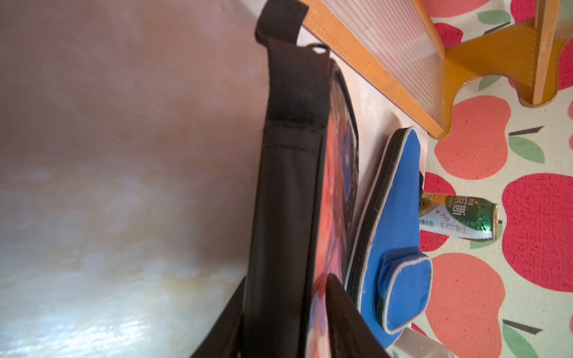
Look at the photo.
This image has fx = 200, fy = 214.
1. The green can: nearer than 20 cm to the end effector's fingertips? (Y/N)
N.
